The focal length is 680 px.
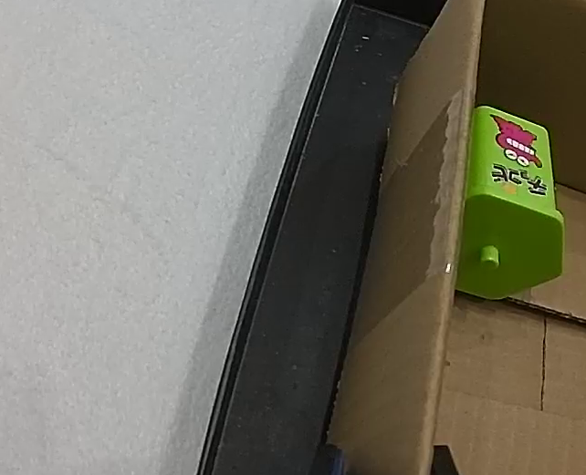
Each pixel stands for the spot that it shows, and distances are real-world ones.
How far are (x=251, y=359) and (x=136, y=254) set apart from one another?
0.053m

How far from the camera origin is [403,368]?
0.468 feet

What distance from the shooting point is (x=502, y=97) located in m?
0.239

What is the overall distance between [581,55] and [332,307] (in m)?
0.124

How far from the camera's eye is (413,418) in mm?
128

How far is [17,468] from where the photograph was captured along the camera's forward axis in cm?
18.3

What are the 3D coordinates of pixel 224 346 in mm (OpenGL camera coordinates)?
(-22, -35, -216)

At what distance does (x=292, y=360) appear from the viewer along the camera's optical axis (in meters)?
0.217

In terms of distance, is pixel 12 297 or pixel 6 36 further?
pixel 6 36

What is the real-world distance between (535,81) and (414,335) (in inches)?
5.18

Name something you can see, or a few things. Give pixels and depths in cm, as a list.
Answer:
- black tray [281,273]: 23.3 cm
- green toy block [511,201]: 19.5 cm

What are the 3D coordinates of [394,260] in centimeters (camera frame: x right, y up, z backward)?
(2.6, -0.6, -17.7)

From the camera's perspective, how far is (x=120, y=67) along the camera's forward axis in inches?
10.71

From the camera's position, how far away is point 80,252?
0.737 feet

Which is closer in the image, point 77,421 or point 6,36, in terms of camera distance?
point 77,421

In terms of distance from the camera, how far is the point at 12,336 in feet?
0.670

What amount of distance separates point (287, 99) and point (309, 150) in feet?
0.094

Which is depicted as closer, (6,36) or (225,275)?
(225,275)
